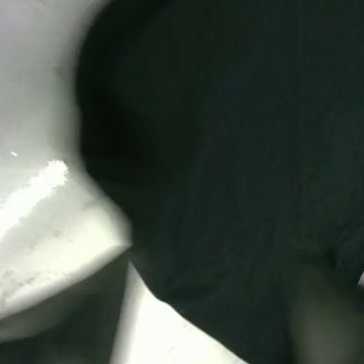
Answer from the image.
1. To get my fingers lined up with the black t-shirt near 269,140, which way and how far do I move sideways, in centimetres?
Maybe 3.9 cm right.
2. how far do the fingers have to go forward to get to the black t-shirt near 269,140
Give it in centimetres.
11.8 cm in the pointing direction.
